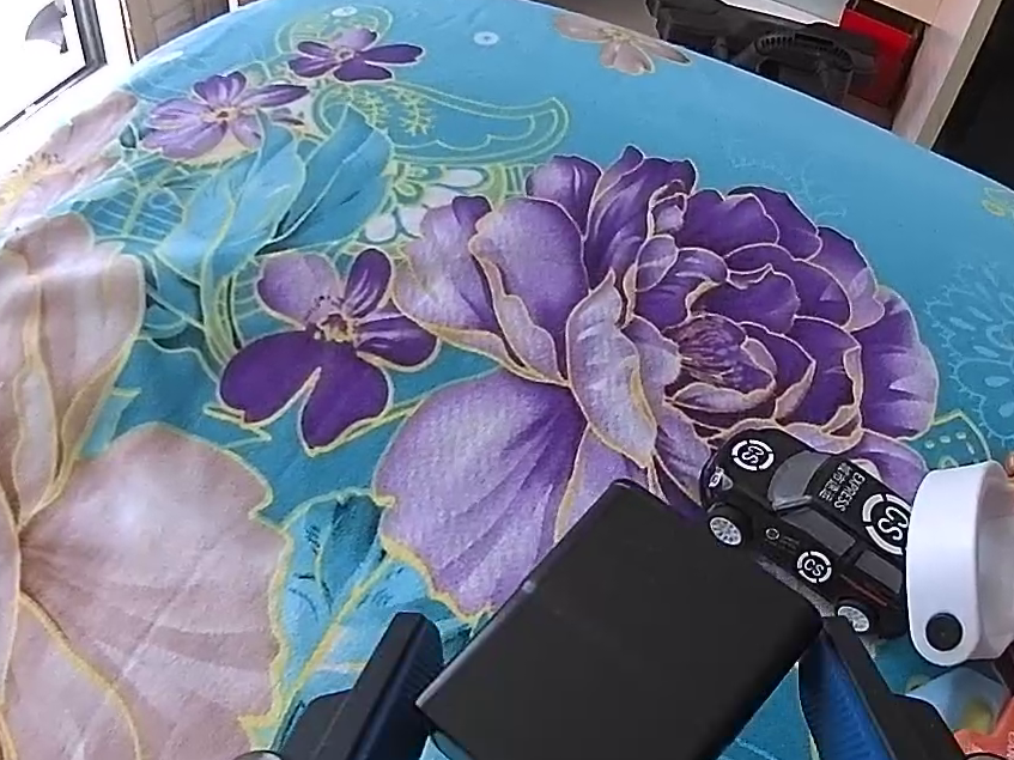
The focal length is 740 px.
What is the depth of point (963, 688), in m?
0.18
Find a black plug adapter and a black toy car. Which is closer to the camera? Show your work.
Black plug adapter: at (636, 650), depth ≈ 10.2 cm
Black toy car: at (809, 510), depth ≈ 18.6 cm
Comparison: 10.2 < 18.6
Closer to the camera: black plug adapter
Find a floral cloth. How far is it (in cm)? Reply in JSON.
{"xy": [284, 359], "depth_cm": 20.6}
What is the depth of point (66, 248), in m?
0.20
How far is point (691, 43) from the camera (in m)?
1.08
